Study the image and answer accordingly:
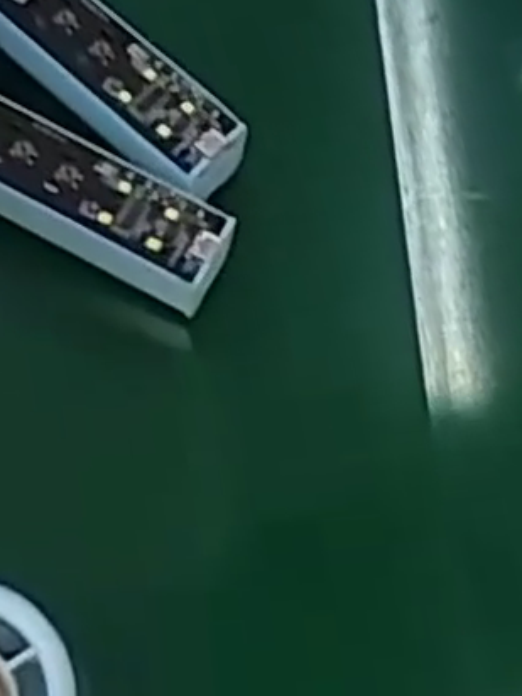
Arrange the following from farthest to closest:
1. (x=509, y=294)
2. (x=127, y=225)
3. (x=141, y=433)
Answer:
1. (x=141, y=433)
2. (x=509, y=294)
3. (x=127, y=225)

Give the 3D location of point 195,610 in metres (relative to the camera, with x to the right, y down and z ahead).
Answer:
(-0.038, 0.153, 0.692)

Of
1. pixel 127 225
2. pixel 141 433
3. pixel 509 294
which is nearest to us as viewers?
pixel 127 225

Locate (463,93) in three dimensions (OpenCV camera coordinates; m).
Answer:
(0.070, -0.088, 0.398)

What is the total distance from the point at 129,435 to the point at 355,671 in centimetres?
19.3

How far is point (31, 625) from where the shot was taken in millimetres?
280

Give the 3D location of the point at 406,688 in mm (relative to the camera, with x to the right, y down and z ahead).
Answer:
(86, 199, 694)

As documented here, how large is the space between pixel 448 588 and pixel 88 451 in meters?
0.225

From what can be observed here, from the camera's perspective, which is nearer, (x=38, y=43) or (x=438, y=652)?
(x=38, y=43)

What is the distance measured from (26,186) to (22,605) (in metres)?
0.123

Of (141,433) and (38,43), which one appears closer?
(38,43)

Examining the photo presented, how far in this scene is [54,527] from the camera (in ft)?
2.201

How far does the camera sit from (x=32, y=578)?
67.5 cm

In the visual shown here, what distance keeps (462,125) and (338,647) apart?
394 millimetres

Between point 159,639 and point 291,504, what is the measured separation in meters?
0.109

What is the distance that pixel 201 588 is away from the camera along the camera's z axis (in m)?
0.691

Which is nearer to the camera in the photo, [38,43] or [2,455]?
[38,43]

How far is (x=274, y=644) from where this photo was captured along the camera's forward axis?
0.694 m

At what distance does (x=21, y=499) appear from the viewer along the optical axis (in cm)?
66.7

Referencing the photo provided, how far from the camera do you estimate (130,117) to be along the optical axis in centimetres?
35.0

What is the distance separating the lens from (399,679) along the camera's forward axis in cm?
69.3

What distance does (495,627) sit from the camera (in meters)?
0.687
